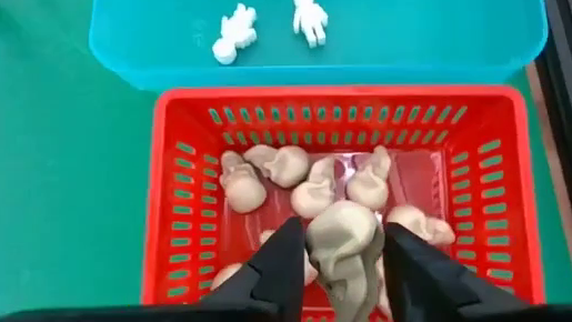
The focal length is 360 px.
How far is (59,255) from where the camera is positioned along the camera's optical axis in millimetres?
206

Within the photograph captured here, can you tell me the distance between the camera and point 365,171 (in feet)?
0.59

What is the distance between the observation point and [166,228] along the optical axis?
0.15m

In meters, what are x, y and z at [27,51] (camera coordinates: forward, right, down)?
(0.235, -0.159, -0.067)

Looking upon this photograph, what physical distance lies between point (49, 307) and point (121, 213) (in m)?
0.06

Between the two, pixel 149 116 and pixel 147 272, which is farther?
pixel 149 116

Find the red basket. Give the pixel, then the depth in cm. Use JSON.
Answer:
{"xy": [417, 183], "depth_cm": 18.7}

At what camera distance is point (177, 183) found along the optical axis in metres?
0.16

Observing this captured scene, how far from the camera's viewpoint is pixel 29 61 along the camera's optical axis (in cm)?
23.4

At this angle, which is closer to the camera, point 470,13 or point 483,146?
point 483,146

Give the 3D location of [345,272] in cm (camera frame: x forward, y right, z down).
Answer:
(11.1, 1.9, 3.5)

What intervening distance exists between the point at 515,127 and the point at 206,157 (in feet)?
0.45

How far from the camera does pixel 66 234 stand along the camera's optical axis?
20.8 cm

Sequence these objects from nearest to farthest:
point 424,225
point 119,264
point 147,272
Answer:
point 147,272 → point 424,225 → point 119,264

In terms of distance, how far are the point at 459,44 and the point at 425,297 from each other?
0.18 meters

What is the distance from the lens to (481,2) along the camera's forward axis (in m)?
0.19

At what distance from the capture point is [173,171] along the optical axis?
0.16 meters

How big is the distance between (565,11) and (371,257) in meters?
0.19
